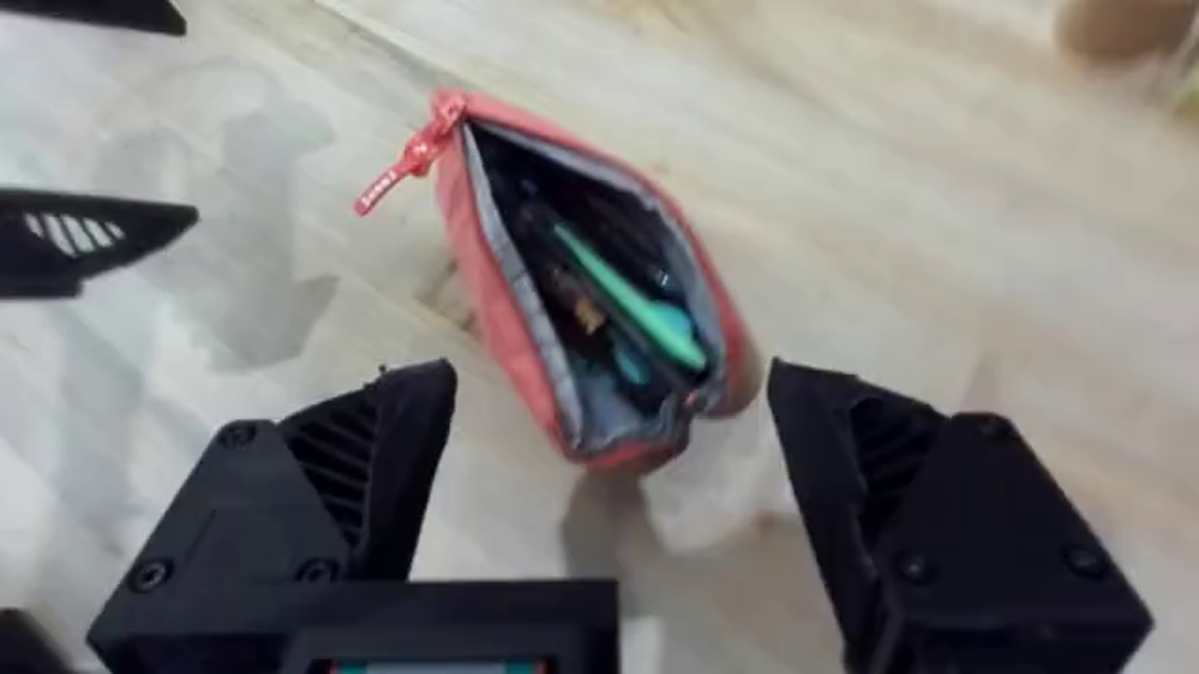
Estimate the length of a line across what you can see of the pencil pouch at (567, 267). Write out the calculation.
True size ≈ 19.9 cm
Edge pixels: (431, 106), (693, 417)
Size in pixels = √((693 − 431)² + (417 − 106)²) = 407 px
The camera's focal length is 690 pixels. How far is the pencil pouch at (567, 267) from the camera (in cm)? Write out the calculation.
Distance = focal length × true size ÷ size in pixels = 690 × 19.9 ÷ 407 = 33.7 cm
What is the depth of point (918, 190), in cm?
37.1
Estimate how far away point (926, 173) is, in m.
0.373
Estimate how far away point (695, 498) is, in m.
0.348
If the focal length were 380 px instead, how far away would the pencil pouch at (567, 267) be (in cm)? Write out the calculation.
Distance = focal length × true size ÷ size in pixels = 380 × 19.9 ÷ 407 = 18.6 cm
